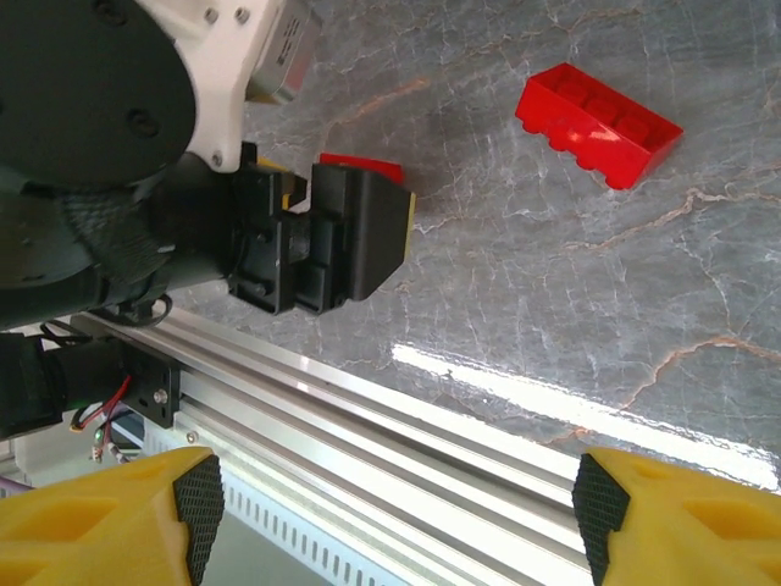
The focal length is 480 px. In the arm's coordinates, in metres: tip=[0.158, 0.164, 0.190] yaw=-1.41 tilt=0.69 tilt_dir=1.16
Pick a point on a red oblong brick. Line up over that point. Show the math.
Red oblong brick: pixel (598, 122)
Going straight down, the gripper lands at: (598, 328)
Offset right in the picture ≈ 0.005 m
Offset up in the picture ≈ 0.092 m
Picture right, in the arm's axes = (cos(yaw), sin(yaw)) = (cos(-1.41), sin(-1.41)) = (0.160, -0.987)
Picture up, in the arm's axes = (-sin(yaw), cos(yaw)) = (0.987, 0.160)
Move = offset right · picture right + offset up · picture up = 0.005 · (0.160, -0.987) + 0.092 · (0.987, 0.160) = (0.092, 0.010) m
Goal = tip + move = (0.158, 0.164) + (0.092, 0.010) = (0.250, 0.174) m
Distance to move = √(0.092² + 0.010²) = 0.093 m
Lined up before moving (within 0.02 m)? 0.093 ≥ 0.02, so no
